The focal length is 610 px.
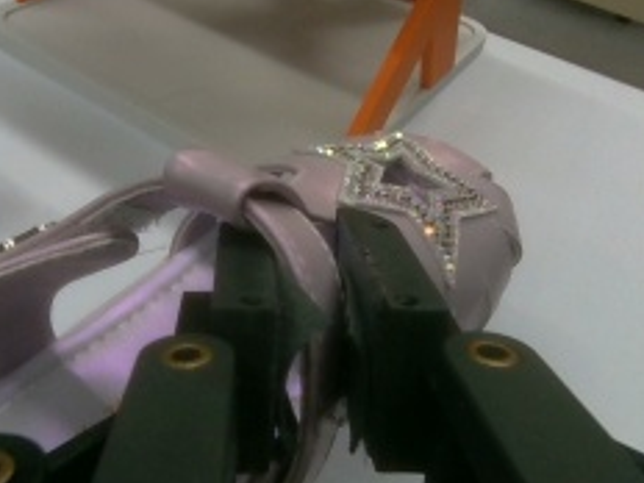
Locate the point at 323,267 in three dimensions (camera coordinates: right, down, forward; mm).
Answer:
(0, 4, 96)

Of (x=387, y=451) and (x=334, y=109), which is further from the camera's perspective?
(x=334, y=109)

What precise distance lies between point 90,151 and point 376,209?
202 millimetres

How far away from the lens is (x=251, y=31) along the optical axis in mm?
386

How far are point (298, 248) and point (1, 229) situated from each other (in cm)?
19.9

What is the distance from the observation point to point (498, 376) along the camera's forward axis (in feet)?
0.231

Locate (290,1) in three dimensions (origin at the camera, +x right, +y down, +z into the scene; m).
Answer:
(-0.023, -0.172, 0.425)

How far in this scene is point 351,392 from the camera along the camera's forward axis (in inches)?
3.54

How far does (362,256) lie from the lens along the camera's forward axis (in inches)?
3.57

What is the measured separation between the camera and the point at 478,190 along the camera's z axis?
0.553 feet

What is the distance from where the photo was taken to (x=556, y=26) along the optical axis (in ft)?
7.166

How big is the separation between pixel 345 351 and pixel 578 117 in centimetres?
36.6

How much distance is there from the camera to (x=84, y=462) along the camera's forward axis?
0.211 feet

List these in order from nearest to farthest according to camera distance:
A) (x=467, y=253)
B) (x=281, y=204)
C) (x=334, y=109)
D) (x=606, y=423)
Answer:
(x=281, y=204), (x=467, y=253), (x=606, y=423), (x=334, y=109)

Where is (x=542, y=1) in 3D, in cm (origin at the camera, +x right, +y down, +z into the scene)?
(80.8, -89.3, 230.9)

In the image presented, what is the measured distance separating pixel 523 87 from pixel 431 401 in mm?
385

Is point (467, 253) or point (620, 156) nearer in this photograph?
point (467, 253)

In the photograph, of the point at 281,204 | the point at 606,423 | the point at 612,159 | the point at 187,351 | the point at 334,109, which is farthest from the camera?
the point at 612,159

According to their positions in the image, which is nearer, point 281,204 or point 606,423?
point 281,204

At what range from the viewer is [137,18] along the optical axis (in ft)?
1.215

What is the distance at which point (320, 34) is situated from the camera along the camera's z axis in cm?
40.1

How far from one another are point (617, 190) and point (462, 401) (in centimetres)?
33.2

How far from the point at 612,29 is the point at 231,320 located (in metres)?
2.533
